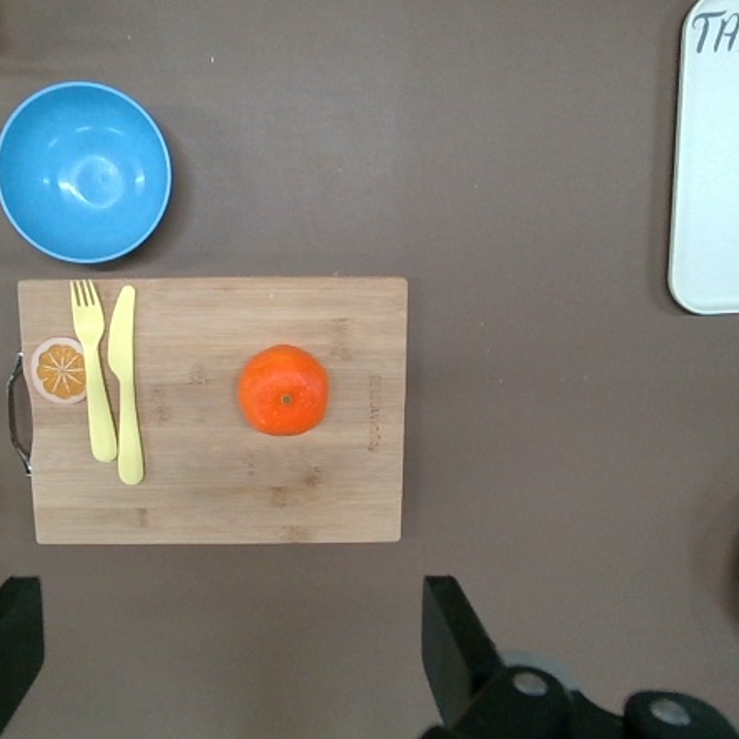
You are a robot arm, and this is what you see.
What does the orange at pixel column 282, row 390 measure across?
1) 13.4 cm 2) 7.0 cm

2

